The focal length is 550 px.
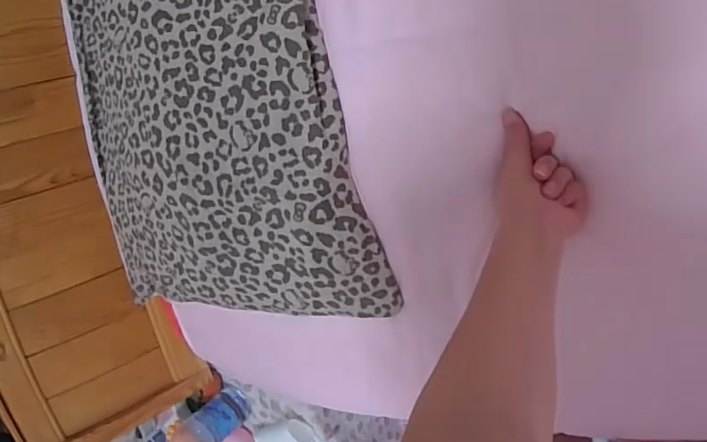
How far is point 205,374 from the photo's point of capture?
3.103ft

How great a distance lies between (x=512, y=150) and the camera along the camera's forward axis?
0.50 metres

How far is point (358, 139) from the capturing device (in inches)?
23.12

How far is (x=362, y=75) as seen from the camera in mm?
559

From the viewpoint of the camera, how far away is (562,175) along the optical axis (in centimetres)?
46.9

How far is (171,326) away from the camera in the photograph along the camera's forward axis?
88.9 centimetres

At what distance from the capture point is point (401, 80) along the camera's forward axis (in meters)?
0.54

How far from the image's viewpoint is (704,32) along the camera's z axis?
1.206 feet

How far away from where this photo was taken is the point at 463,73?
50.9 centimetres
